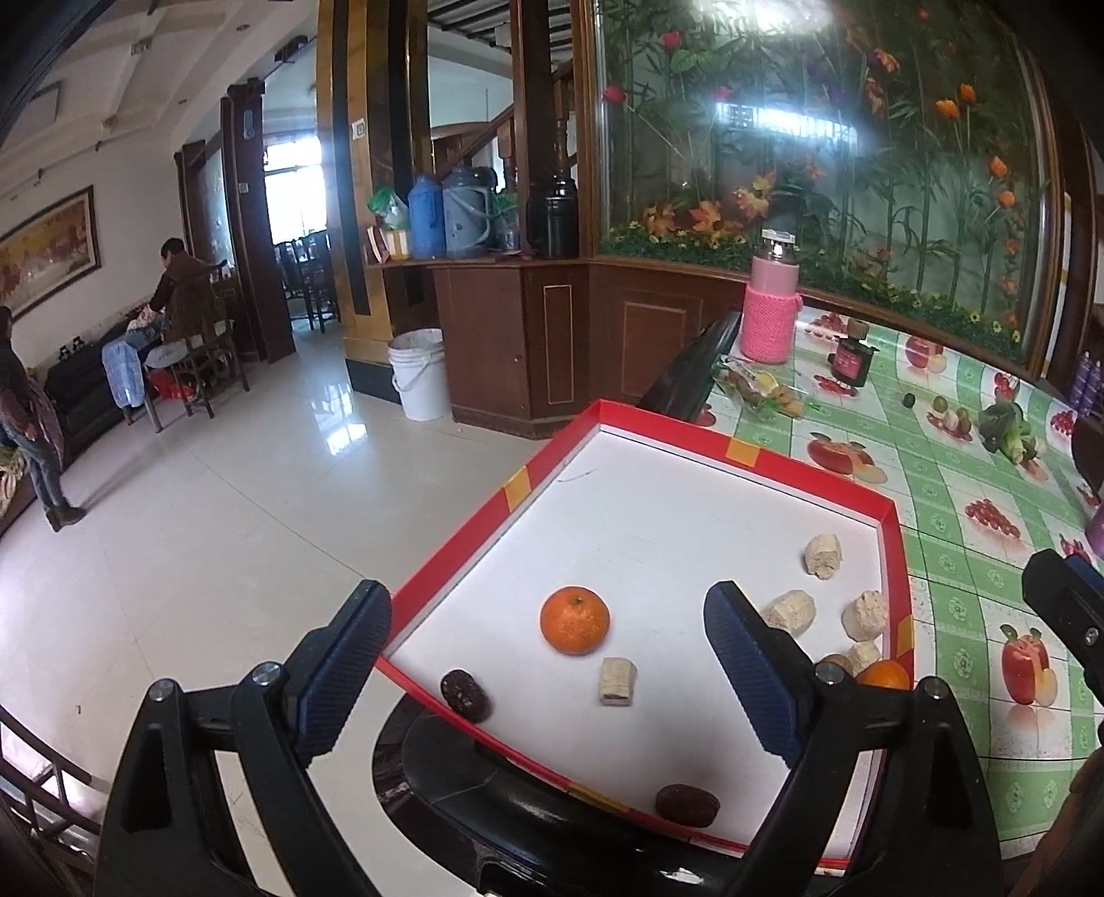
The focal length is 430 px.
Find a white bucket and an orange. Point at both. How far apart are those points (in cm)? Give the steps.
White bucket: at (415, 353), depth ≈ 176.8 cm
Orange: at (573, 615), depth ≈ 18.1 cm
Offset across the image ≈ 82.0 cm
Depth offset = 176.8 - 18.1 = 158.7 cm
Straight-line distance = √(offset across the image² + depth offset²) = √(82.0² + 158.7²) = 178.6 cm
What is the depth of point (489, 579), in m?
0.232
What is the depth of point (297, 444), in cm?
181.4
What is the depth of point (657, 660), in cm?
19.1
